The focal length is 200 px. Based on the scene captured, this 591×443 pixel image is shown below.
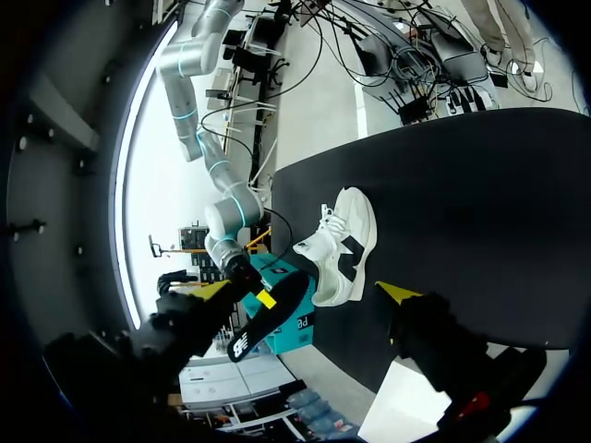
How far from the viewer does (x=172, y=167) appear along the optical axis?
2.708 m

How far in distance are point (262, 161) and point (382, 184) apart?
3186mm

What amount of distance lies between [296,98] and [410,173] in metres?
2.473

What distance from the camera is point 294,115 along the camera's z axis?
7.705 ft

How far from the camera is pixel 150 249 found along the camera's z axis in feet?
8.446

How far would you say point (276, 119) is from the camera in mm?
2831

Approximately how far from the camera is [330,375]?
5.509ft

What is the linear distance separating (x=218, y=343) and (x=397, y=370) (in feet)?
12.364

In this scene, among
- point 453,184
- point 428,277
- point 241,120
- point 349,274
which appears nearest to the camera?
point 453,184

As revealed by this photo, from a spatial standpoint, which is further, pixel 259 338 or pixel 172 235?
pixel 172 235

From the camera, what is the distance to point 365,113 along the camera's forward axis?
1.291 meters

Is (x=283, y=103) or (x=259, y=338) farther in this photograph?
(x=283, y=103)

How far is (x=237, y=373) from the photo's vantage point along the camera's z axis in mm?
2336

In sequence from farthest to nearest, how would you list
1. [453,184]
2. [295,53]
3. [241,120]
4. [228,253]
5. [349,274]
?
[241,120] > [295,53] > [228,253] > [349,274] > [453,184]

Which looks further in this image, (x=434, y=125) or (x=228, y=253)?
(x=228, y=253)

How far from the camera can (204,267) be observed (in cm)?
267.0

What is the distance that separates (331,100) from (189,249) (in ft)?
8.298

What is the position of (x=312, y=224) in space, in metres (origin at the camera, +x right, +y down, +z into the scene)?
(0.041, 0.026, 0.647)

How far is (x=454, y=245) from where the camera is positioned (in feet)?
0.849

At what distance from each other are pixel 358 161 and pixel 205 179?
3163 mm

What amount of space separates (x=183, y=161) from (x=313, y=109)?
232.5 cm

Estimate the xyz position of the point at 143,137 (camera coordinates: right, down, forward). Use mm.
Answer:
(-2735, -1397, 2353)

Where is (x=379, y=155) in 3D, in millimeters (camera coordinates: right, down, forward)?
(183, -141, 404)
